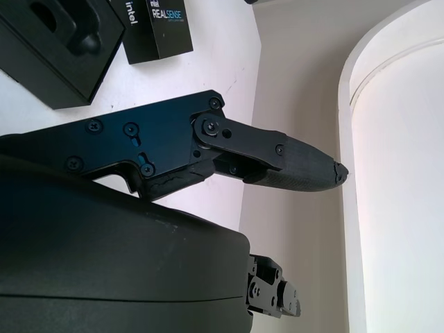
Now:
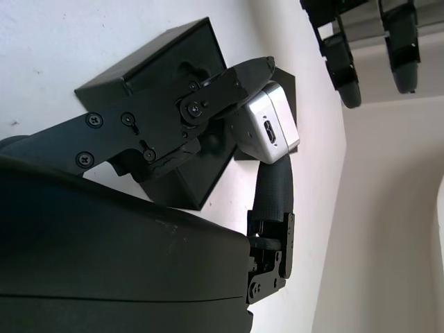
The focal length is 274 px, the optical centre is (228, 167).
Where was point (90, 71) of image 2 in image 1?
out of view
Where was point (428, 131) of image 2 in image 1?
[330, 30]
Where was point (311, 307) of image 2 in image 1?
[235, 196]
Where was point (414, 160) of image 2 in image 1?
[318, 59]
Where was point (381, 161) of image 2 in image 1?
[290, 64]
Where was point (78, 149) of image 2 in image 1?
on the gripper
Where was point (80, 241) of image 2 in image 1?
on the gripper
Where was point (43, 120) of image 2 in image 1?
out of view
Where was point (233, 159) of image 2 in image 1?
[127, 64]
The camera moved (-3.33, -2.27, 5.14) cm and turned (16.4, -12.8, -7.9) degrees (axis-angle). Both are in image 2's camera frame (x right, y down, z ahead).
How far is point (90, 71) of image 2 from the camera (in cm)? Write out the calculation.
Same point in image 1: out of view, so can't triangulate
Depth ≈ 15.6 cm
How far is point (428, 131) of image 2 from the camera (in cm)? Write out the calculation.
Same point in image 1: (330, 30)
Lens distortion: small
Without the rotation = (330, 30) rotated by (-16.4, 12.8, 7.9) degrees = (407, 127)
Parallax in x = 407 − 428 = -21 px
Pixels from centre = 407 − 228 = 179 px
Depth = (focal length × move right − pixels from centre × move ahead) ÷ parallax = (274 × (-3.33) − 179 × 5.14) ÷ (-21) = (-912.42 − 920.06) ÷ (-21) = -1832.48 ÷ (-21) = 87.3 cm
